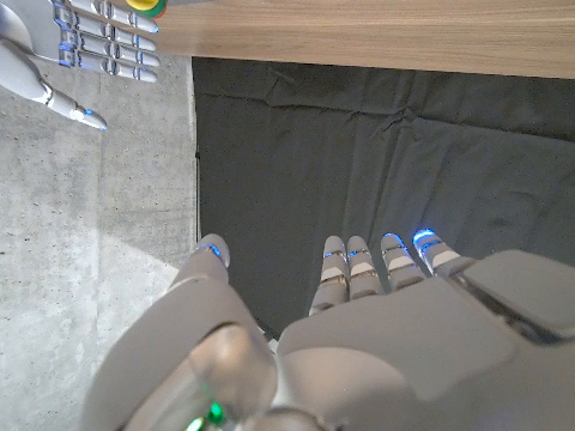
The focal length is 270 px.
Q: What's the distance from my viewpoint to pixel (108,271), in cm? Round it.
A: 92 centimetres.
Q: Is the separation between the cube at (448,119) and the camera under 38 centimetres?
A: Cube not found.
